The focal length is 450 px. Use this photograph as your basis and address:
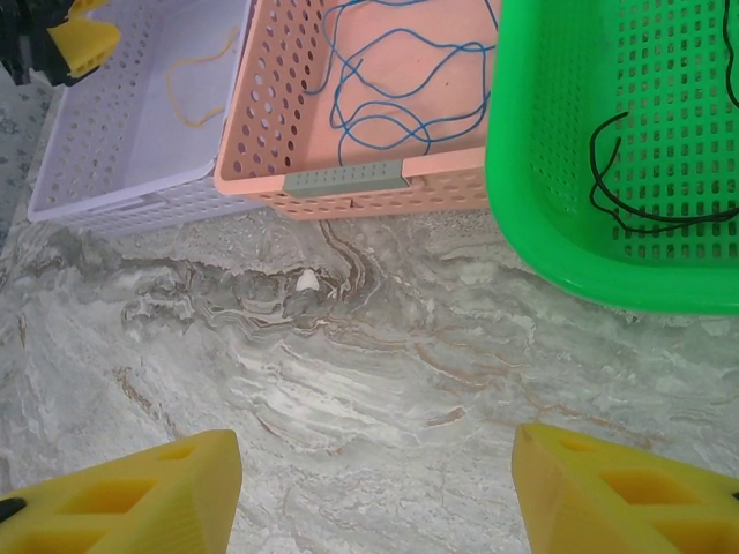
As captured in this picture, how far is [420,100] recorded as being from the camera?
13.68 inches

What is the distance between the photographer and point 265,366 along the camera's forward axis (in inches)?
13.66

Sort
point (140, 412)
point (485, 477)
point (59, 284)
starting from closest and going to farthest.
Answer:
point (485, 477) < point (140, 412) < point (59, 284)

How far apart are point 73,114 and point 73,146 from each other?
3.3 cm

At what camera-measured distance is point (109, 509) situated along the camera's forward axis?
7.3cm

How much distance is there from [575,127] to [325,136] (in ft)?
0.664

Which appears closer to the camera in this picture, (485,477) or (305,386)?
(485,477)

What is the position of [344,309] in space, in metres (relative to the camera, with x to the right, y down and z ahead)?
(-0.019, 0.023, 0.328)

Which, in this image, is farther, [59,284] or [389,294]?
[59,284]

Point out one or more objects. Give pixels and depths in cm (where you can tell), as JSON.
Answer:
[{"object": "pink basket", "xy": [346, 179], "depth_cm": 25.6}, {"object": "blue cable", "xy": [398, 110]}, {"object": "green basket", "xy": [520, 185], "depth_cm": 19.2}, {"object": "black cable", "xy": [596, 174]}]

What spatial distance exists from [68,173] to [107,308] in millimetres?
142

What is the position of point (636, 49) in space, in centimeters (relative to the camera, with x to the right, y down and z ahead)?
(16.4, -14.1, 27.6)

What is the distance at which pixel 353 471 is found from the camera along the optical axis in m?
0.289

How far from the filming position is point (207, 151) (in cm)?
45.7

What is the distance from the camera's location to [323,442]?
305 millimetres

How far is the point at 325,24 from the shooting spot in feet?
1.332

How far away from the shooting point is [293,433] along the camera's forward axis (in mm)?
318

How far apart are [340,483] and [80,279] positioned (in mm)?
395
